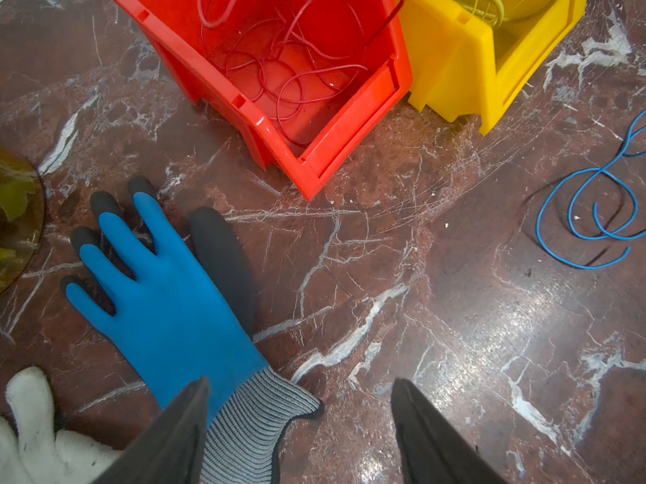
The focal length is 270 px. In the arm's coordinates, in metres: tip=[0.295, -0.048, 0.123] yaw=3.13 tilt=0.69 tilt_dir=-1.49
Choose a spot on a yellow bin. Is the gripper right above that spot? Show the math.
Yellow bin: at (478, 46)
Where the gripper would land: (310, 346)
Gap right in the picture ≈ 0.104 m
Gap up in the picture ≈ 0.166 m
Picture right, in the arm's axes = (cos(yaw), sin(yaw)) = (cos(3.13), sin(3.13)) = (-1.000, 0.012)
Picture up, in the arm's axes = (-sin(yaw), cos(yaw)) = (-0.012, -1.000)
Move = gap right * picture right + gap up * picture up = 0.104 * (-1.000, 0.012) + 0.166 * (-0.012, -1.000) = (-0.106, -0.165) m
Goal = tip + move = (0.295, -0.048) + (-0.106, -0.165) = (0.189, -0.213) m
Distance to move = sqrt((-0.106)^2 + (-0.165)^2) = 0.196 m
Lined up (within 0.02 m)? 0.196 >= 0.02, so no
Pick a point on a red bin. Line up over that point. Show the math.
Red bin: at (325, 27)
Where the gripper would land: (310, 346)
Gap right in the picture ≈ 0.016 m
Gap up in the picture ≈ 0.234 m
Picture right, in the arm's axes = (cos(yaw), sin(yaw)) = (cos(3.13), sin(3.13)) = (-1.000, 0.012)
Picture up, in the arm's axes = (-sin(yaw), cos(yaw)) = (-0.012, -1.000)
Move = gap right * picture right + gap up * picture up = 0.016 * (-1.000, 0.012) + 0.234 * (-0.012, -1.000) = (-0.019, -0.234) m
Goal = tip + move = (0.295, -0.048) + (-0.019, -0.234) = (0.276, -0.282) m
Distance to move = sqrt((-0.019)^2 + (-0.234)^2) = 0.235 m
Already lined up (within 0.02 m)? 0.235 >= 0.02, so no
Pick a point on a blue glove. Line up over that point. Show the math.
Blue glove: at (174, 328)
Where the gripper would land: (310, 346)
Gap right in the picture ≈ -0.094 m
Gap up in the picture ≈ 0.014 m
Picture right, in the arm's axes = (cos(yaw), sin(yaw)) = (cos(3.13), sin(3.13)) = (-1.000, 0.012)
Picture up, in the arm's axes = (-sin(yaw), cos(yaw)) = (-0.012, -1.000)
Move = gap right * picture right + gap up * picture up = -0.094 * (-1.000, 0.012) + 0.014 * (-0.012, -1.000) = (0.094, -0.015) m
Goal = tip + move = (0.295, -0.048) + (0.094, -0.015) = (0.389, -0.063) m
Distance to move = sqrt(0.094^2 + (-0.015)^2) = 0.095 m
Already lined up (within 0.02 m)? 0.095 >= 0.02, so no
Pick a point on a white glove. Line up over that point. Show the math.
White glove: at (69, 459)
Where the gripper would land: (310, 346)
Gap right in the picture ≈ -0.167 m
Gap up in the picture ≈ -0.068 m
Picture right, in the arm's axes = (cos(yaw), sin(yaw)) = (cos(3.13), sin(3.13)) = (-1.000, 0.012)
Picture up, in the arm's axes = (-sin(yaw), cos(yaw)) = (-0.012, -1.000)
Move = gap right * picture right + gap up * picture up = -0.167 * (-1.000, 0.012) + (-0.068) * (-0.012, -1.000) = (0.168, 0.066) m
Goal = tip + move = (0.295, -0.048) + (0.168, 0.066) = (0.463, 0.018) m
Distance to move = sqrt(0.168^2 + 0.066^2) = 0.180 m
Already lined up (within 0.02 m)? 0.180 >= 0.02, so no
